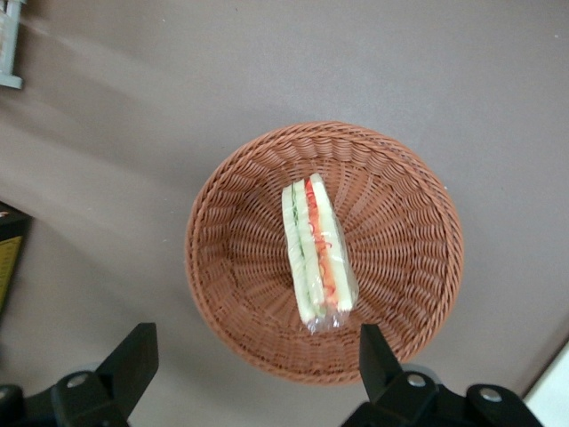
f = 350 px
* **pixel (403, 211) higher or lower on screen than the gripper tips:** higher
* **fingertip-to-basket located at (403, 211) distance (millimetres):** 276
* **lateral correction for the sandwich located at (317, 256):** right
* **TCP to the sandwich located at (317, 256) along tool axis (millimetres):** 153
